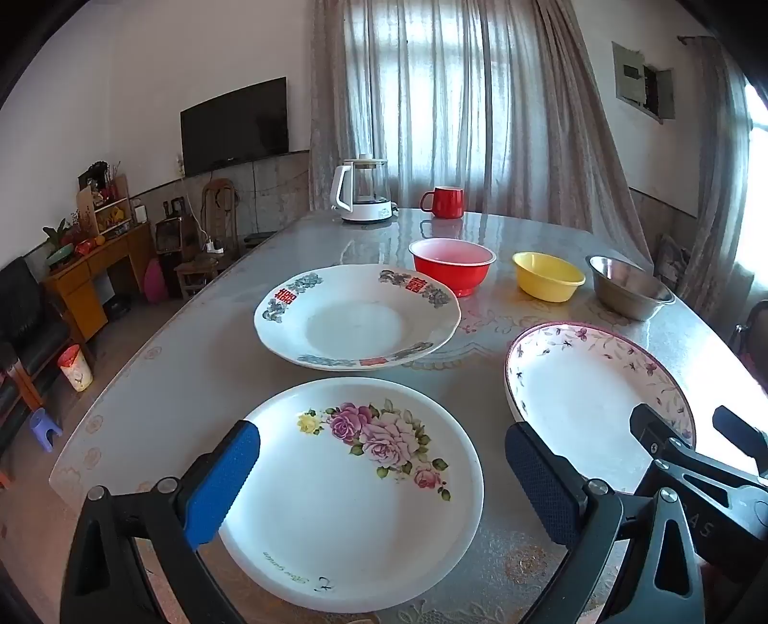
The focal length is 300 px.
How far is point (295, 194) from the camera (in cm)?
181.8
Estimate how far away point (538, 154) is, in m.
1.350
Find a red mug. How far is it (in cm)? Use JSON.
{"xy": [446, 198], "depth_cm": 69.8}
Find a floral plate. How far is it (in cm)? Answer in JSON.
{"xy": [577, 380], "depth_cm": 22.0}
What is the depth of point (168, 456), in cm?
16.3
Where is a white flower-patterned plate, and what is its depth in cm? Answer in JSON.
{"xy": [348, 317], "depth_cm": 30.2}
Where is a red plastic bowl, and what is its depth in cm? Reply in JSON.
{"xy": [470, 267], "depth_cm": 31.4}
